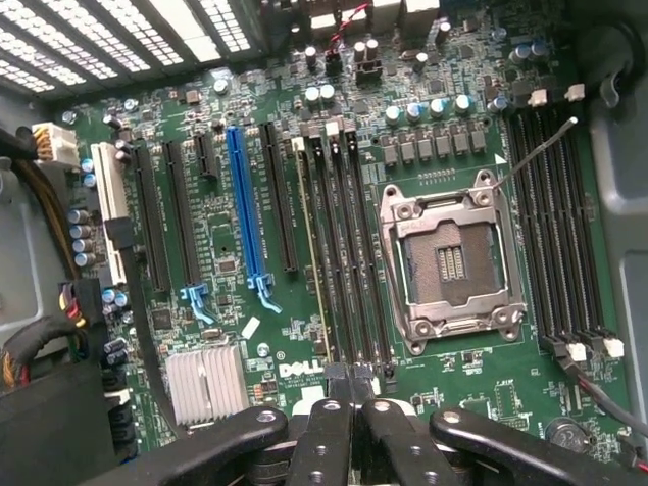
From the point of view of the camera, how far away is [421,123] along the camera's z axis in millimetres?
241

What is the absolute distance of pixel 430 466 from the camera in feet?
0.256

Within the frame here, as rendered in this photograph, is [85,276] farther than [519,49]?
Yes

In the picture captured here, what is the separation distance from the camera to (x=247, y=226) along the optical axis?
0.240 meters

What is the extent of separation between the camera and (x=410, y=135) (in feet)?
0.793

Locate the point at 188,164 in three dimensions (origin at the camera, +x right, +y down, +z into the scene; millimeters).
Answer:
(-85, -49, 251)

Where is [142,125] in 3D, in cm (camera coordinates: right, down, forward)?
(-11.5, -7.4, 25.3)

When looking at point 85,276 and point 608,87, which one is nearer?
point 608,87

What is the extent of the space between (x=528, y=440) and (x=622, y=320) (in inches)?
7.42

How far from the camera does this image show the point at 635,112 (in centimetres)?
20.6

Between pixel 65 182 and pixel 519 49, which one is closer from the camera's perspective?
pixel 519 49

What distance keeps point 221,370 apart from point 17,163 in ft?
0.531

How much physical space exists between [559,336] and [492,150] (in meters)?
0.115

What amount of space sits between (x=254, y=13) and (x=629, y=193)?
8.88 inches

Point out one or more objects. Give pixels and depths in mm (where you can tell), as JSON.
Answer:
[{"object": "empty CPU socket", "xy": [452, 253], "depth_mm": 239}, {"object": "socket lever", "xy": [534, 151]}]

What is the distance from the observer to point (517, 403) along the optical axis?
0.239 meters

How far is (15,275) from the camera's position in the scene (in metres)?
0.217

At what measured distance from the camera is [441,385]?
0.792 feet
